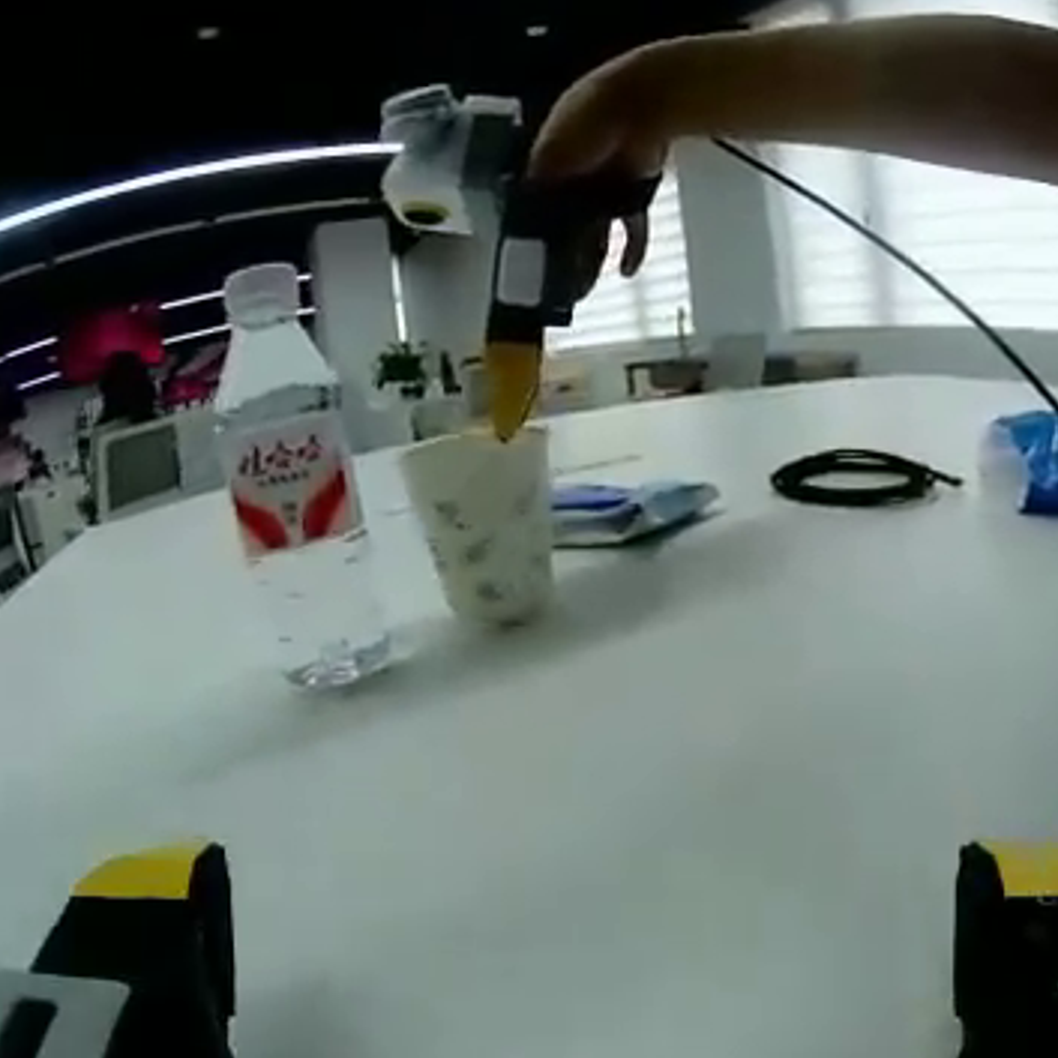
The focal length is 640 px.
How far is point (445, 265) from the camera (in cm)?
543.7
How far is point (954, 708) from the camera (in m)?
0.186
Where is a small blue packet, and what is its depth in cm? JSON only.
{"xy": [1029, 457], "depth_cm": 38.1}
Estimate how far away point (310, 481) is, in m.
0.220
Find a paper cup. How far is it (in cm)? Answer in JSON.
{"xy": [478, 490], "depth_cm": 26.5}
